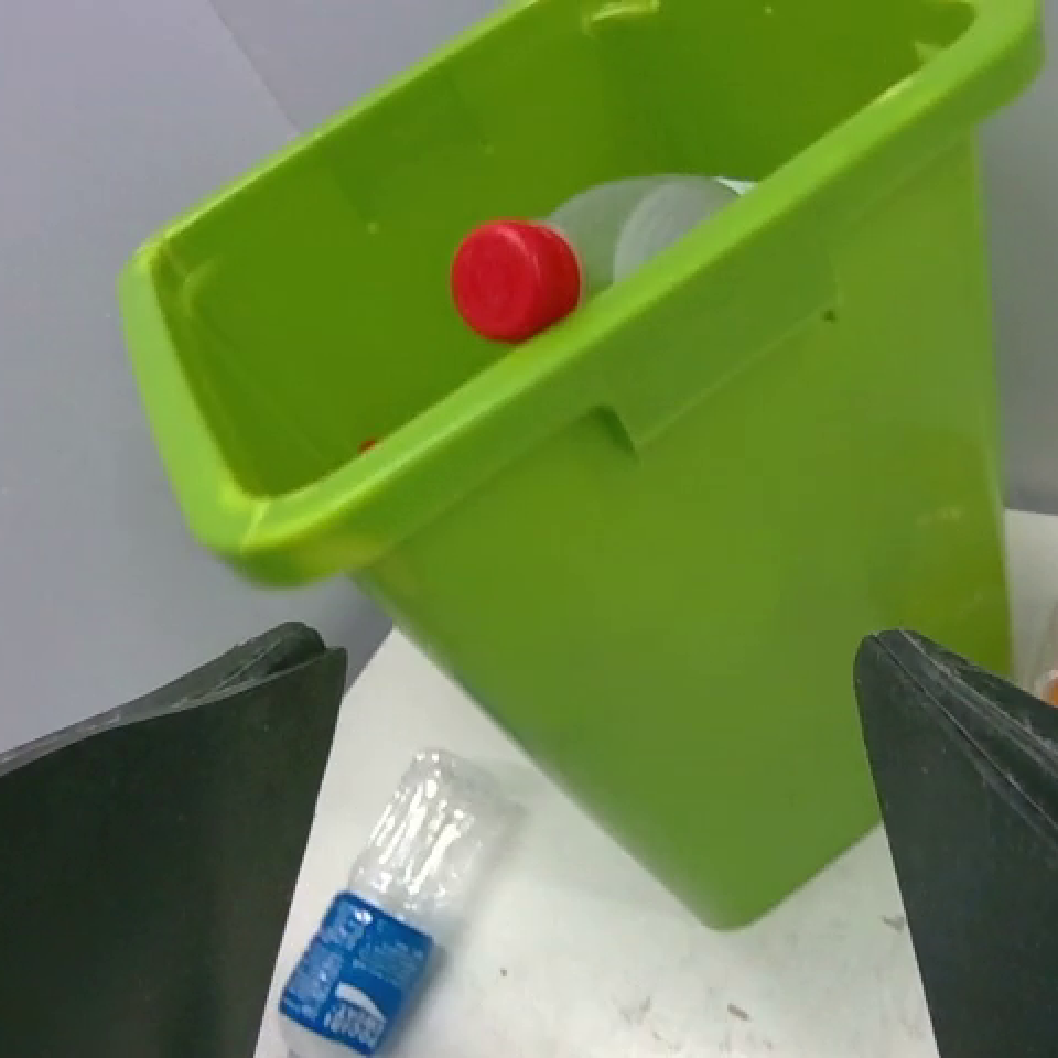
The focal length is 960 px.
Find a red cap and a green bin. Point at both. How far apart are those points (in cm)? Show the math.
Red cap: pixel (514, 263), depth: about 24.3 cm
Green bin: pixel (671, 494), depth: about 30.0 cm
Difference in the image plane: about 7.1 cm
Depth difference = 30.0 - 24.3 = 5.7 cm
Total distance = sqrt(difference in the image plane^2 + depth difference^2) = sqrt(7.1^2 + 5.7^2) = 9.1 cm
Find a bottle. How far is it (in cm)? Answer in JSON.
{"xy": [391, 920], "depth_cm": 53.8}
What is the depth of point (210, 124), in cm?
63.7
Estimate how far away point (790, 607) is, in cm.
36.9
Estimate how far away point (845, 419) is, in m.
0.33
